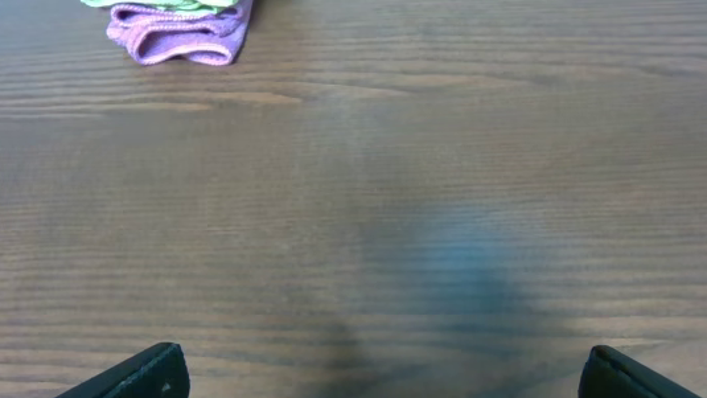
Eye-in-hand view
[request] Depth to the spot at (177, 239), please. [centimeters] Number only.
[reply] 24.1
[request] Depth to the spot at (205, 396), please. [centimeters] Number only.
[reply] 19.0
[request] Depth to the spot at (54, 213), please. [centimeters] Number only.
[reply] 26.0
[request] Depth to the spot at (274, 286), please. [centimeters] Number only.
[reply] 21.9
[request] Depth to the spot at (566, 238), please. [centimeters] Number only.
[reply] 21.9
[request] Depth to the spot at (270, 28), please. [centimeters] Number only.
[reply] 35.8
